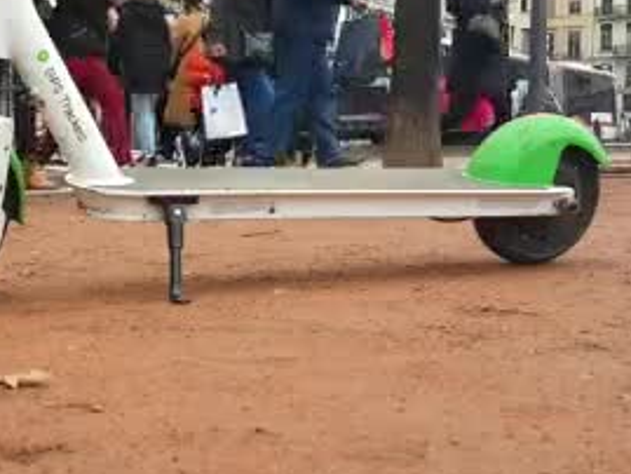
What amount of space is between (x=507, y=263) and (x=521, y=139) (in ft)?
1.77

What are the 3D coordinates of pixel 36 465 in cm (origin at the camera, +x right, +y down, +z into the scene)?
(-50, 41, 225)

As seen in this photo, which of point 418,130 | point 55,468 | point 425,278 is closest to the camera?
point 55,468

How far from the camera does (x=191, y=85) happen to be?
10.6 m

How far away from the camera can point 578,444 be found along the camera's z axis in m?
2.48

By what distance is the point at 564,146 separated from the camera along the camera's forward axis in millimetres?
4821

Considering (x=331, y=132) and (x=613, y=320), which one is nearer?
(x=613, y=320)

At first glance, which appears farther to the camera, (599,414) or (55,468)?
(599,414)

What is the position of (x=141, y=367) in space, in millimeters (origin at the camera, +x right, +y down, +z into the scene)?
(-415, 312, 3013)

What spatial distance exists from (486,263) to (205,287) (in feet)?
4.19

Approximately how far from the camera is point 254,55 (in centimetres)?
881

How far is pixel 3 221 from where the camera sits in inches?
147

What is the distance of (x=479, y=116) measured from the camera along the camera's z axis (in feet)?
30.2

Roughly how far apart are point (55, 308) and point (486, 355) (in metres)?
1.38

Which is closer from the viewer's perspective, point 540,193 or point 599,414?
point 599,414

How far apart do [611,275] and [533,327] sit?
1.20 metres

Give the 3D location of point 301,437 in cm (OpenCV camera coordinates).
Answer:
(-3, 38, 245)

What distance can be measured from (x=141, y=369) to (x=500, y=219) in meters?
2.29

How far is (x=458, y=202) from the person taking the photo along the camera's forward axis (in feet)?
14.7

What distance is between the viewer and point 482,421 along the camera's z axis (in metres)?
2.62

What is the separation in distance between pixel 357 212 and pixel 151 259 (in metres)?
1.24

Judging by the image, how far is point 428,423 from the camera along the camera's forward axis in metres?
2.59

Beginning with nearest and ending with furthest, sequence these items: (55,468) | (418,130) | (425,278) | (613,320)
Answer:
(55,468) < (613,320) < (425,278) < (418,130)
